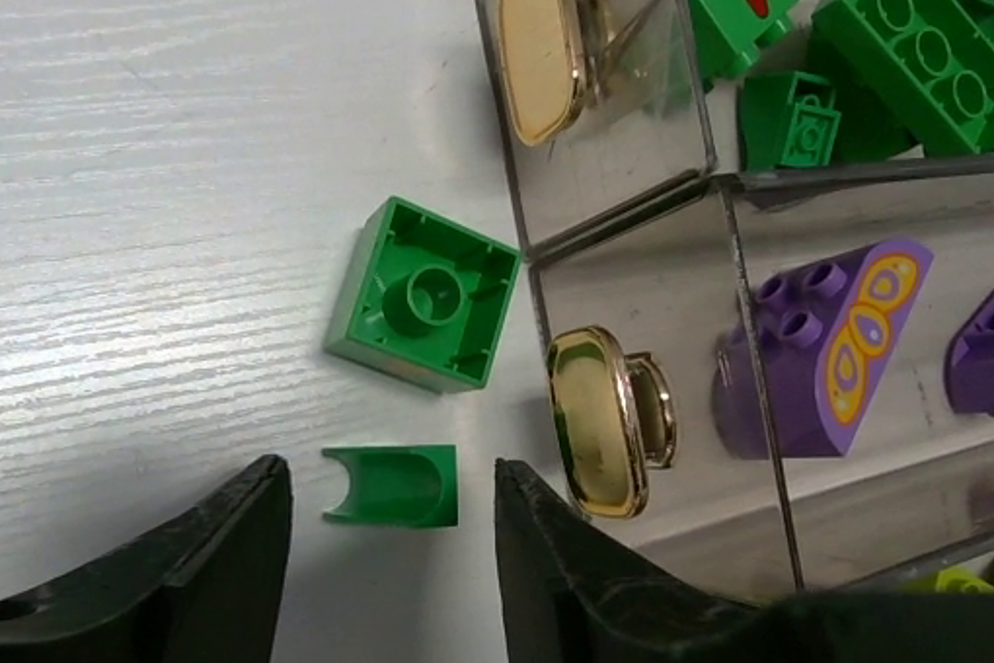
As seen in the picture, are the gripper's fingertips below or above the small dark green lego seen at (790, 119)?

Below

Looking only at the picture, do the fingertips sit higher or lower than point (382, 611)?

Higher

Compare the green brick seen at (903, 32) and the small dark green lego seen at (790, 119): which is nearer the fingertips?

The small dark green lego

